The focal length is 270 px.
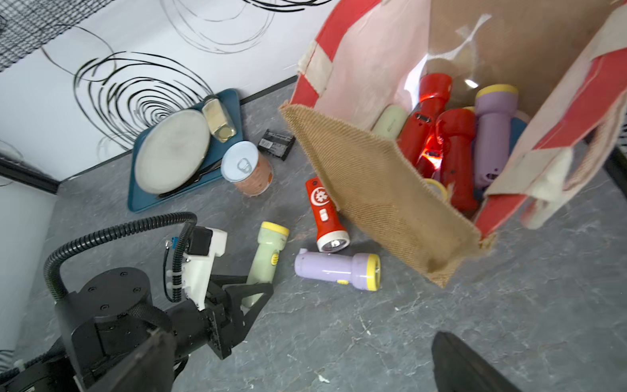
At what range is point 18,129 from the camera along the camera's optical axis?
0.625 meters

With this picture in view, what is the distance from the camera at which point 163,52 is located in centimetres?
53.2

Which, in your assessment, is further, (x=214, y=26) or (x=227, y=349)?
(x=214, y=26)

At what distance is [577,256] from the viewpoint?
0.329m

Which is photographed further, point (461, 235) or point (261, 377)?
point (261, 377)

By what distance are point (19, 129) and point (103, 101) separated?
0.238 meters

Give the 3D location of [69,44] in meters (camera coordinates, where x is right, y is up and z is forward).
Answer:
(-0.465, 0.269, 0.490)

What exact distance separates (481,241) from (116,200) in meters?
0.750

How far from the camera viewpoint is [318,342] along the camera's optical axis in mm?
382

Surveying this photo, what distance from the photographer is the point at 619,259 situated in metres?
0.316

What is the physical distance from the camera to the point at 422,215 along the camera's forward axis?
0.230 m

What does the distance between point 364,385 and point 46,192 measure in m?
0.953

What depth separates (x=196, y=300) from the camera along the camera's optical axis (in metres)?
0.322

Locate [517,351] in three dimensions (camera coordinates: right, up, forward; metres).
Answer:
(0.231, -0.166, 0.314)

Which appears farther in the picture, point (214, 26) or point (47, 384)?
point (214, 26)

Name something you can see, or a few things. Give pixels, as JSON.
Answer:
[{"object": "tote bag", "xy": [381, 189]}]

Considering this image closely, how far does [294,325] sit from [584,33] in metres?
0.450

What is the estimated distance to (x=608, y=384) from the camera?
285 mm
